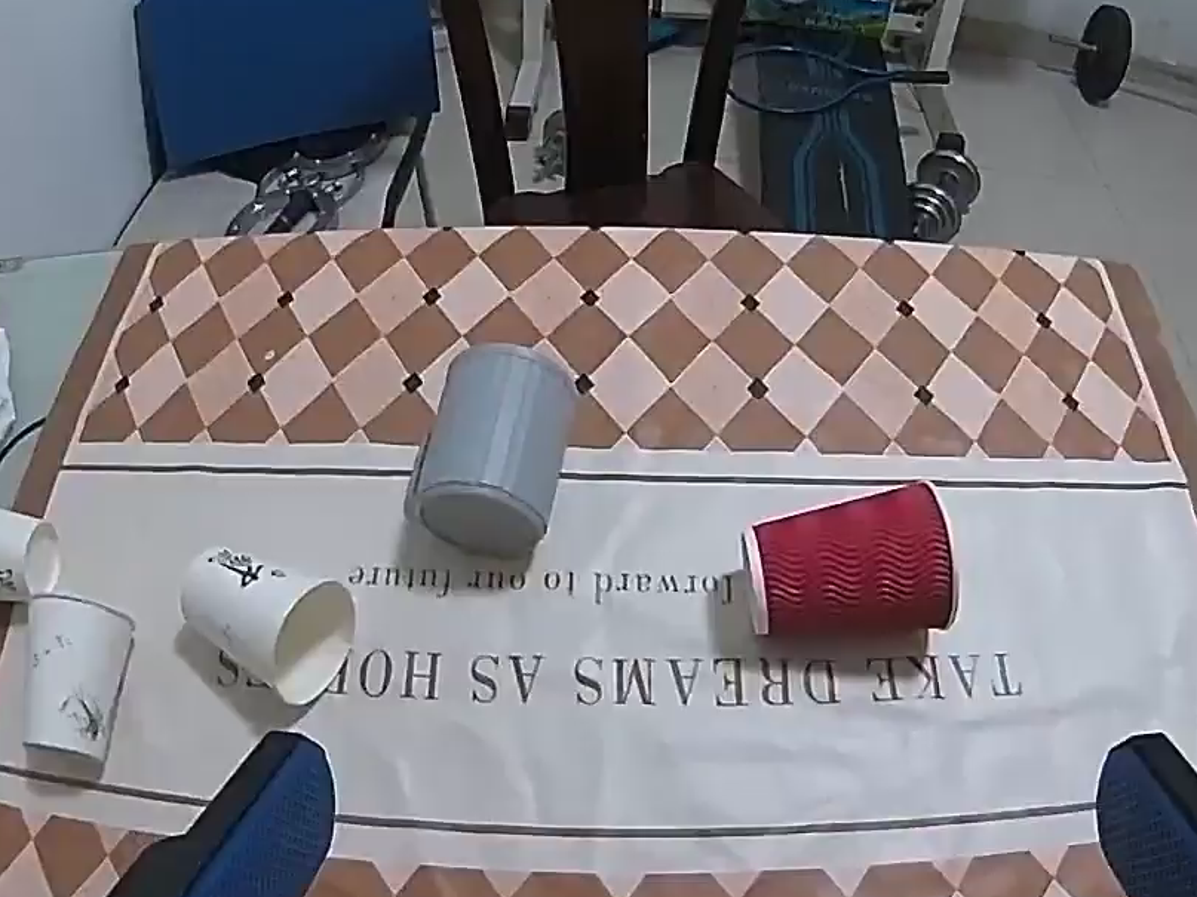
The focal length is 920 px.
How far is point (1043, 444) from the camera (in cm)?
63.0
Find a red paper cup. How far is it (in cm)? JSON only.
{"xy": [866, 567], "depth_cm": 48.3}
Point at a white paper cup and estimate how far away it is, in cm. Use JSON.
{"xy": [273, 620], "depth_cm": 43.2}
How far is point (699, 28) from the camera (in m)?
2.120
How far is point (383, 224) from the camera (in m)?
1.134
